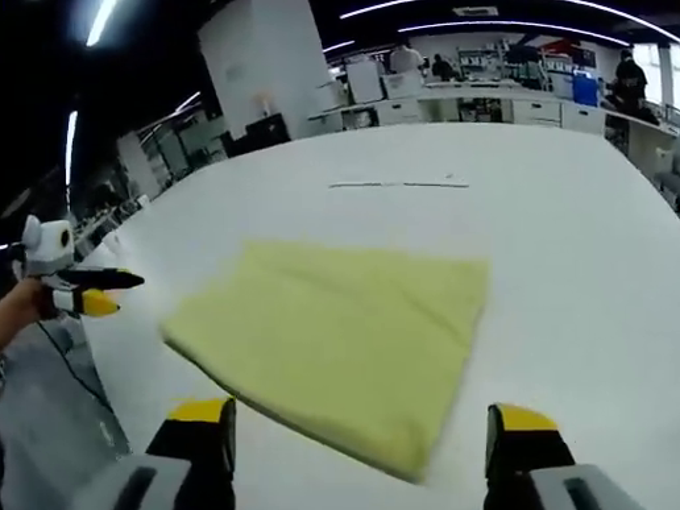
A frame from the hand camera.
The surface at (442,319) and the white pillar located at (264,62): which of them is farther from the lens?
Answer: the white pillar located at (264,62)
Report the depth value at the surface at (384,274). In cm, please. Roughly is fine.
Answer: 30 cm
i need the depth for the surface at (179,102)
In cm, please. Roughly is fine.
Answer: 459 cm
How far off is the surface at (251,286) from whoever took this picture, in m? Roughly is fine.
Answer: 0.35 m
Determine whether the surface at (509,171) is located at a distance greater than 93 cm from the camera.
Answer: nope
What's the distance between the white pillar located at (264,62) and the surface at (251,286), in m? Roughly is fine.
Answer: 2.97 m
